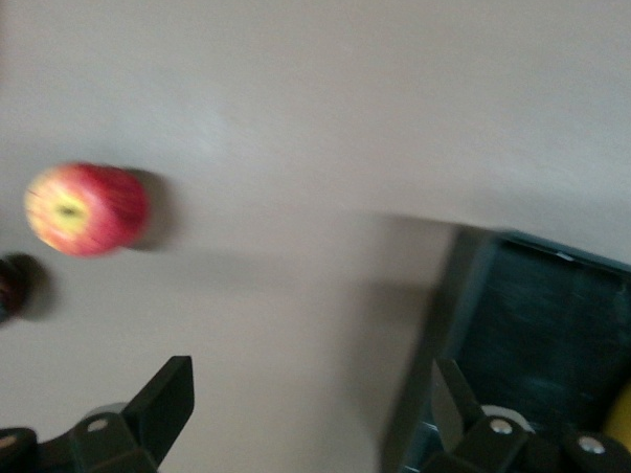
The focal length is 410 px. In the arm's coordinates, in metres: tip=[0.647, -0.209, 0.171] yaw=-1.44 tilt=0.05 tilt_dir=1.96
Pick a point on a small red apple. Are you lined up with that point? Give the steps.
Small red apple: pixel (87, 210)
Where the gripper would land: (335, 280)
Offset right in the image ≈ -0.165 m
Offset up in the image ≈ 0.064 m
Image right, in the arm's axes = (cos(yaw), sin(yaw)) = (cos(-1.44), sin(-1.44)) = (0.130, -0.991)
Image up, in the arm's axes = (-sin(yaw), cos(yaw)) = (0.991, 0.130)
Move = offset right × image right + offset up × image up = -0.165 × (0.130, -0.991) + 0.064 × (0.991, 0.130) = (0.042, 0.172) m
Goal = tip + move = (0.647, -0.209) + (0.042, 0.172) = (0.689, -0.037) m
Length of the move = √(0.042² + 0.172²) = 0.177 m
Lined up (within 0.02 m)? 0.177 ≥ 0.02, so no
